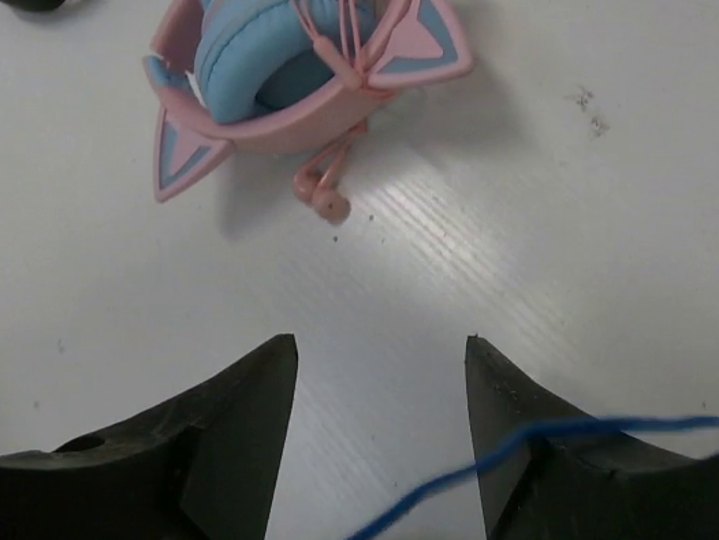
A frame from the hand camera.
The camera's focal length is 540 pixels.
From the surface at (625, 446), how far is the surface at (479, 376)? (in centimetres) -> Approx. 5.2 centimetres
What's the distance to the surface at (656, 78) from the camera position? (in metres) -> Approx. 0.228 metres
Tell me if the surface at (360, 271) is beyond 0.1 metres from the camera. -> Yes
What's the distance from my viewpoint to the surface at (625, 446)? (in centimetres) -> Approx. 7.4 centimetres
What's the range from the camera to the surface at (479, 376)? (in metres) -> Approx. 0.125 metres
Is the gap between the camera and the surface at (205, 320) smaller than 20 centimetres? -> No
